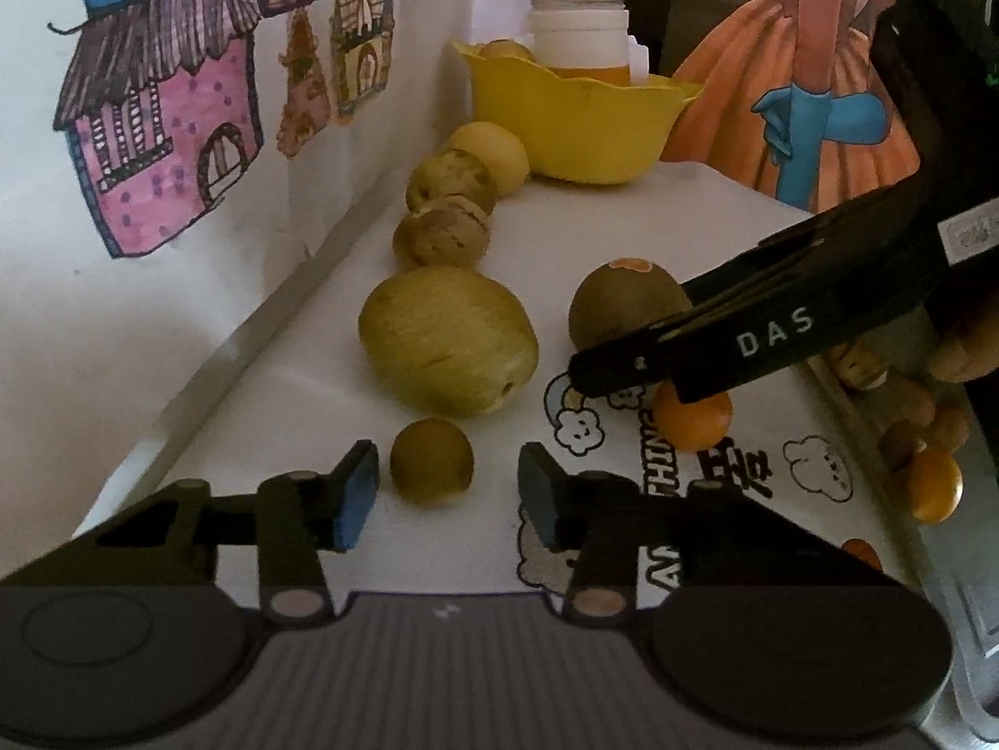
left or right: which way does the small round olive-green fruit @ x=433, y=456 go to reach the yellow bowl @ x=583, y=130?
right
If the robot picked up the small round olive-green fruit @ x=433, y=456 and carried it to the yellow bowl @ x=583, y=130, would that object end up farther from the camera or closer to it than where it started?
farther
i want the yellow bowl @ x=583, y=130 where the yellow fruit @ x=491, y=142 is. how far left/right, up/down and forward/back in camera terms?
0.071 metres to the left, 0.017 metres down, 0.010 metres back
